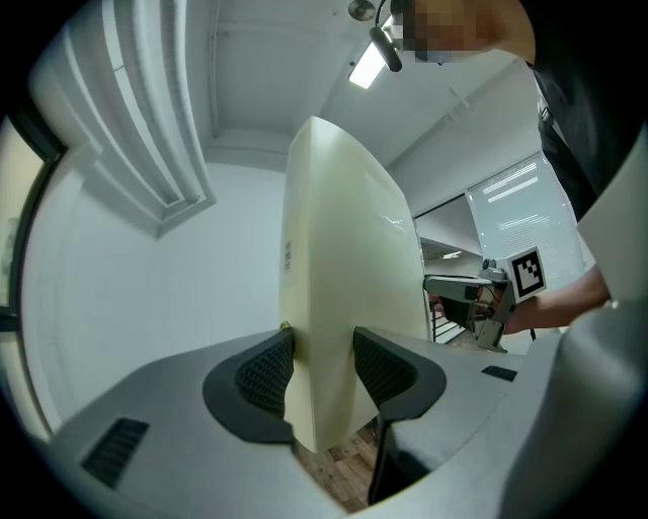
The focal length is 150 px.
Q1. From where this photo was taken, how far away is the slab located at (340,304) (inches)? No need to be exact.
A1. About 5 in.

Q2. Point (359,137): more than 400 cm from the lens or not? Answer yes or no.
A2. no

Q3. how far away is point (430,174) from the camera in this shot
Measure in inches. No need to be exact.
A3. Looks like 87 in.

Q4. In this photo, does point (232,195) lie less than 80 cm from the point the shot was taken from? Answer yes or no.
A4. no

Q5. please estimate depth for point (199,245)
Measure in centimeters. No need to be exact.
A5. Estimated at 122 cm.

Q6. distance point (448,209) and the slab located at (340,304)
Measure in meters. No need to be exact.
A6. It's about 4.74 m.

